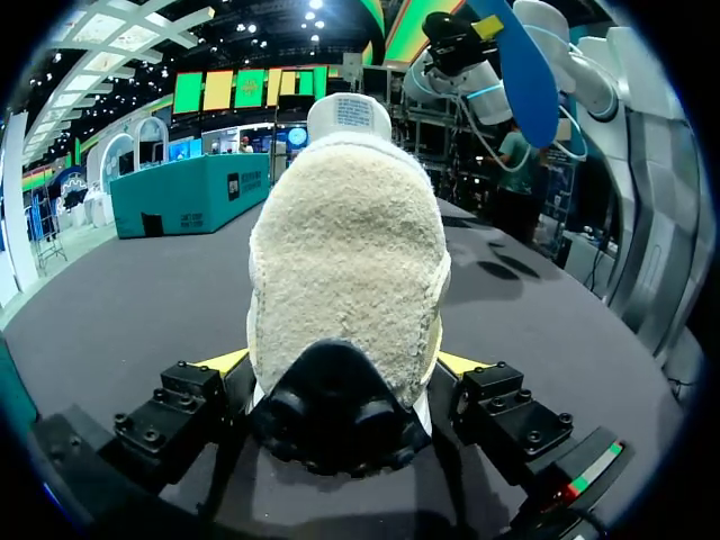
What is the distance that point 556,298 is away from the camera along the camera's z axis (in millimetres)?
214

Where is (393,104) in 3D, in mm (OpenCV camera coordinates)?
(392, -1594, 1871)

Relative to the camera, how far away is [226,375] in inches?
2.92

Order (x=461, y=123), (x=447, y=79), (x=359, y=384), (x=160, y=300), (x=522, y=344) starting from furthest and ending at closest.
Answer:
(x=461, y=123) → (x=447, y=79) → (x=160, y=300) → (x=522, y=344) → (x=359, y=384)

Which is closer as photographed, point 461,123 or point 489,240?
point 489,240

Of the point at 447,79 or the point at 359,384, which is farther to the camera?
the point at 447,79

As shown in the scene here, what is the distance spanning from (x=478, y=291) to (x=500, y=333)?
69 millimetres

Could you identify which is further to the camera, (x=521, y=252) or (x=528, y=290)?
(x=521, y=252)

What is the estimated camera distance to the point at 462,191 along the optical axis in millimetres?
2442

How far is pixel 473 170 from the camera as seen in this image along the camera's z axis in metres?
2.26

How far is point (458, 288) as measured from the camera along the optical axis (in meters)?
0.23

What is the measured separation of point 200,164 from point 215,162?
0.03m

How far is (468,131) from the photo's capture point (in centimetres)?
198.7

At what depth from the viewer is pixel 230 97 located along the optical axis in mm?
4065

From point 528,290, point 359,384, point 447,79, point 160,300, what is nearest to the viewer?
point 359,384

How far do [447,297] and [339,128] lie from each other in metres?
0.17

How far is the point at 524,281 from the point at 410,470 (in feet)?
0.91

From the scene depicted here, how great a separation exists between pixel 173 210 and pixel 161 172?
7.9 centimetres

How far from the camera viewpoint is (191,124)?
13.584 feet

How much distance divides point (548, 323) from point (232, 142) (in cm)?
603.5

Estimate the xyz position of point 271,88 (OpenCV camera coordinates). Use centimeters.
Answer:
(-190.1, -426.0, 416.4)

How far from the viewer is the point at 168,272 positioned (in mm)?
231

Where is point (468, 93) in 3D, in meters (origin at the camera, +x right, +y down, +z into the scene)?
(0.246, -0.372, 0.357)
